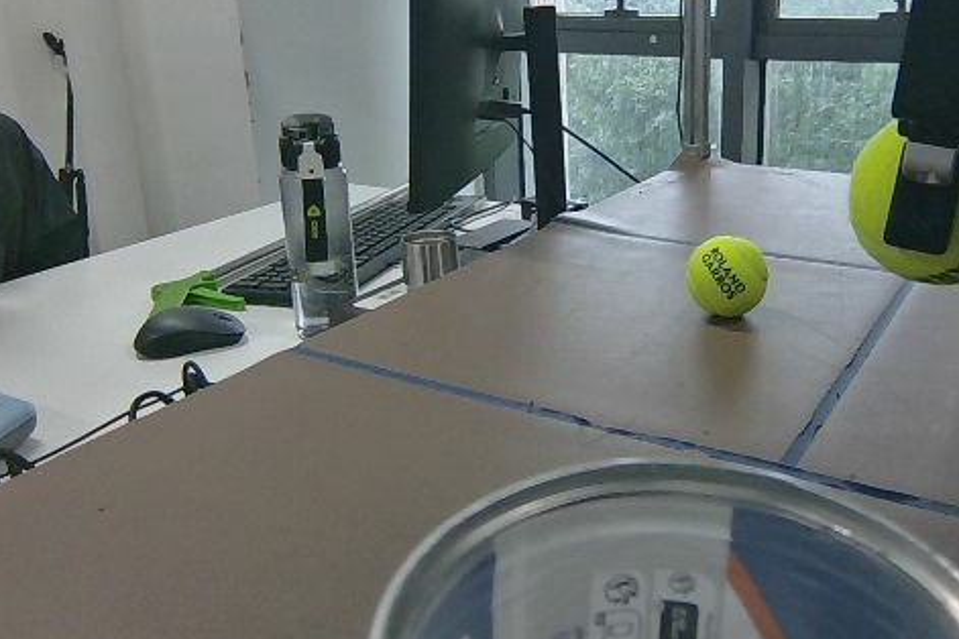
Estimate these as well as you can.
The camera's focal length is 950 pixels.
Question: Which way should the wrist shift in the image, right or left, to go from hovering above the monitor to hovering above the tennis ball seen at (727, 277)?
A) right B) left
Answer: A

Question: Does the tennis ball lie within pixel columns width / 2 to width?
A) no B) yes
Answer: B

